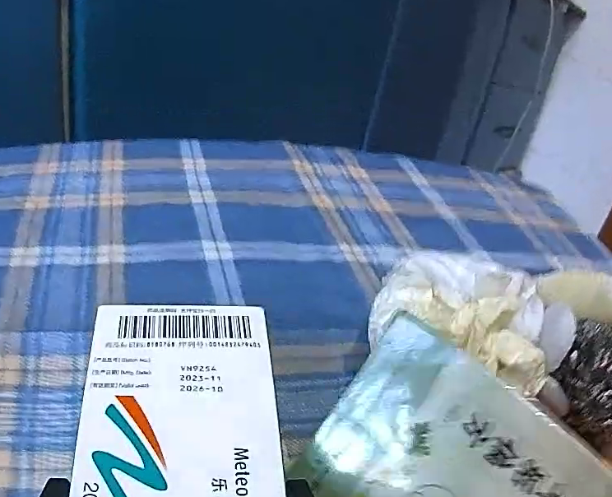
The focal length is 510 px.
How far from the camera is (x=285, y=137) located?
2.196 feet

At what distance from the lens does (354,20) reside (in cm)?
63.7

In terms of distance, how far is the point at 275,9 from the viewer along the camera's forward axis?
54.3cm

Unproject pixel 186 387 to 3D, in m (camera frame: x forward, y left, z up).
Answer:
(0.118, 0.029, -0.034)

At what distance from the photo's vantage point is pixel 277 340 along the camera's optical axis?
187 mm

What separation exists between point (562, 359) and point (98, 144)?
0.272m

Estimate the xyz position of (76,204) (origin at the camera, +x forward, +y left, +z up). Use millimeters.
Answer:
(233, 111, 25)

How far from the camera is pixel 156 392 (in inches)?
4.53

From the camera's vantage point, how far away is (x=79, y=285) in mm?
187

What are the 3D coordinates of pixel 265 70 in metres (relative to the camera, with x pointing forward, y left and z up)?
(0.582, 0.039, 0.214)

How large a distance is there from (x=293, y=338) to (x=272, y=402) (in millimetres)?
70

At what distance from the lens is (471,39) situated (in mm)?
851

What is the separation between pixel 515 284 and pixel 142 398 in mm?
137

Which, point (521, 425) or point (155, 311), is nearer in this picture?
point (521, 425)

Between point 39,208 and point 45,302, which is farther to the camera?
point 39,208

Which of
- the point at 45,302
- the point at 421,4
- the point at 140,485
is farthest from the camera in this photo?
the point at 421,4

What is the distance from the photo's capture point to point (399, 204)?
30.4 cm

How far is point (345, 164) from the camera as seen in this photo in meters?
0.332

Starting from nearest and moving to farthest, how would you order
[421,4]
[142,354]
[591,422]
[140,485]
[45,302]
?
1. [140,485]
2. [142,354]
3. [591,422]
4. [45,302]
5. [421,4]

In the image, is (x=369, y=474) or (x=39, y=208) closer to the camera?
(x=369, y=474)

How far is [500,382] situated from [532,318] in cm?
5.4

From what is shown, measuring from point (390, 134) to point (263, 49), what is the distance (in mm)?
334

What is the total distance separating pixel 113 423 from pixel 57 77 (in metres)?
0.408
